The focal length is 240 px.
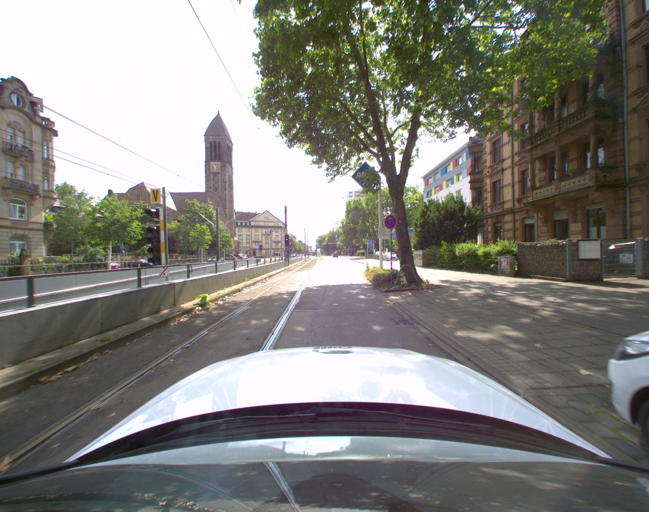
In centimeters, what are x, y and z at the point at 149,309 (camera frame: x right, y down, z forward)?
(-441, 133, 597)

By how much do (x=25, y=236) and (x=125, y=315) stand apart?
3433 centimetres

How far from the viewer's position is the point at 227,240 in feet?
179

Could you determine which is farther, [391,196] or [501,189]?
[501,189]

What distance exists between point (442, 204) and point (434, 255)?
445 centimetres

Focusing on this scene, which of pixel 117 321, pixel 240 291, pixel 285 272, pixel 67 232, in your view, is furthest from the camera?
pixel 67 232

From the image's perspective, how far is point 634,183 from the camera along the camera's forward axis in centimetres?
1198

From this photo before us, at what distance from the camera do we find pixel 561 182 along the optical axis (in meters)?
14.5

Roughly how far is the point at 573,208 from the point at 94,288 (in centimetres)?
2745

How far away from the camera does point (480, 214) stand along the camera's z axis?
76.7 feet

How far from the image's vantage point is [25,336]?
3231 mm

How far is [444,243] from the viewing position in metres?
18.6

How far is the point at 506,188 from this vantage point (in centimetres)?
2024

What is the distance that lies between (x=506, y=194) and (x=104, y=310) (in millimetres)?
25366

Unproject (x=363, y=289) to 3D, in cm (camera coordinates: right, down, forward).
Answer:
(146, 146, 1021)

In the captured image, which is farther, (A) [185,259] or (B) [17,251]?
(A) [185,259]

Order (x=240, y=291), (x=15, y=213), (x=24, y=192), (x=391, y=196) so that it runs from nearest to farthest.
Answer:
(x=240, y=291) < (x=391, y=196) < (x=24, y=192) < (x=15, y=213)

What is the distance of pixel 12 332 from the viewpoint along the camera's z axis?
10.2 ft

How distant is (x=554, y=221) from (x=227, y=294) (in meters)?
20.5

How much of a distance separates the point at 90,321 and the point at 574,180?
828 inches

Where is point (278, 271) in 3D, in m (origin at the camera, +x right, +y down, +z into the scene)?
(-3.97, 1.34, 18.93)

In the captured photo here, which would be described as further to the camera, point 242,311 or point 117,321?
point 242,311

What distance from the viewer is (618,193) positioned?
1249 cm
